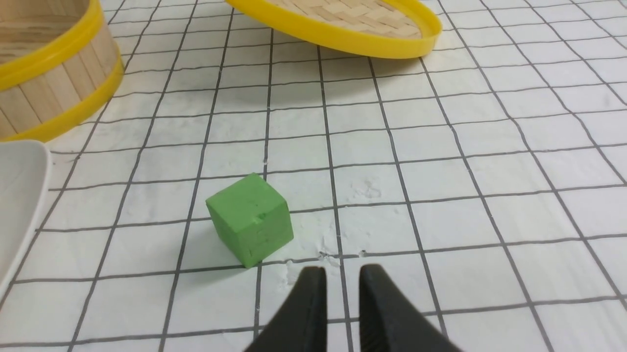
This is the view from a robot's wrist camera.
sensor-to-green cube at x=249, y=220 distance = 22.9 cm
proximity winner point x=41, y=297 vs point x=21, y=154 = point x=41, y=297
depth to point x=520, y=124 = 32.5 cm
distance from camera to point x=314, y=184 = 29.3 cm
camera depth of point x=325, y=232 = 26.3 cm
